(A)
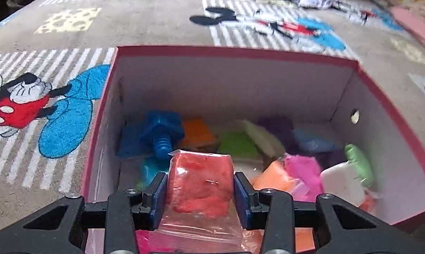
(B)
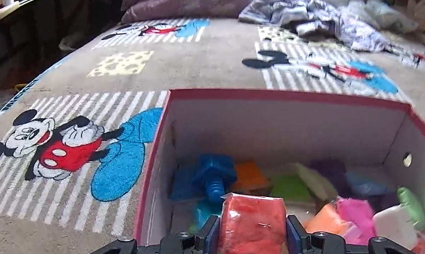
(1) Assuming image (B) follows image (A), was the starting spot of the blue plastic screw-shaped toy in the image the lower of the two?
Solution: no
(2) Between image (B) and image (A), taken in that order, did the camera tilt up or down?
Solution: down
